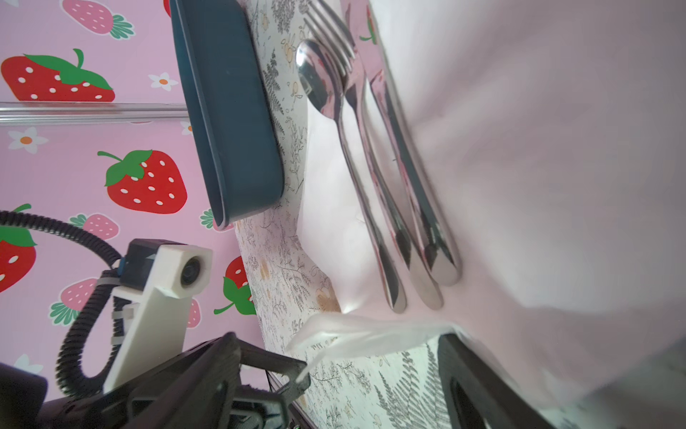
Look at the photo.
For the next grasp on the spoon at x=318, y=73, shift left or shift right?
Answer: For the spoon at x=318, y=73, it's left.
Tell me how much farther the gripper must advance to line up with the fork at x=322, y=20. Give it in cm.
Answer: 12.5 centimetres ahead.
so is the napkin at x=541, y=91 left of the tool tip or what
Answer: No.
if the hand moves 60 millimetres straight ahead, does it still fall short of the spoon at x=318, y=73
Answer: Yes.
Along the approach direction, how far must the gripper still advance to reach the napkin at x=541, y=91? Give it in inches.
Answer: Approximately 0.6 inches.
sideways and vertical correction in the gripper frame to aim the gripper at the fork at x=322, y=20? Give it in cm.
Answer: The gripper should go 0.8 centimetres to the left and 11.9 centimetres up.
